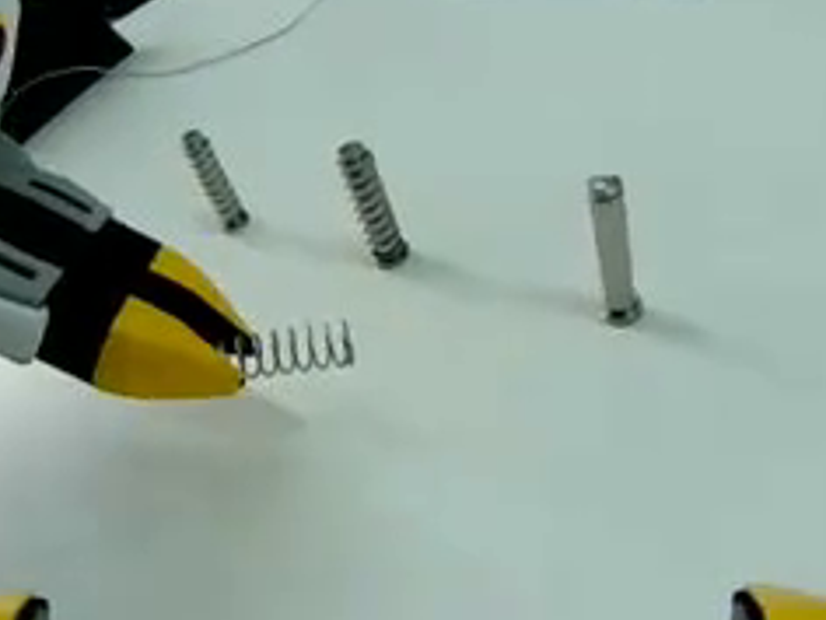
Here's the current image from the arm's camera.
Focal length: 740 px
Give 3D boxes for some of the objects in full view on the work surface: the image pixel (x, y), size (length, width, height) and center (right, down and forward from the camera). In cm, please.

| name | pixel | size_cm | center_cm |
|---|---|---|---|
| silver metal bolt | [621, 302] | [1.2, 0.7, 5.7] | [6.9, -1.6, 24.5] |

